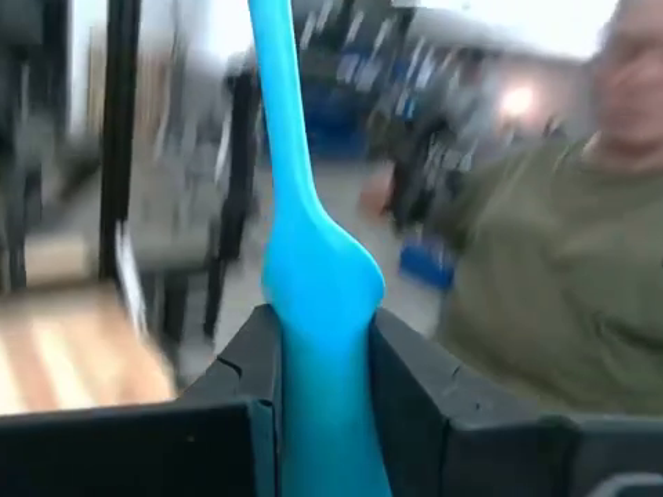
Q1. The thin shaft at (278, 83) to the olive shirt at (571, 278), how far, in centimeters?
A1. About 66.2cm.

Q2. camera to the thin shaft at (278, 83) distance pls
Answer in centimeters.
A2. About 9.7cm.

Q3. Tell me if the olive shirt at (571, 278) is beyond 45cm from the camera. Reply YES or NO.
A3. YES.

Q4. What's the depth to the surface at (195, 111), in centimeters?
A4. About 321.3cm.

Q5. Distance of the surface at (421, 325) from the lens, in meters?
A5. About 2.948m.

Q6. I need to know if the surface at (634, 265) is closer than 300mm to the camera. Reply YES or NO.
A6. NO.

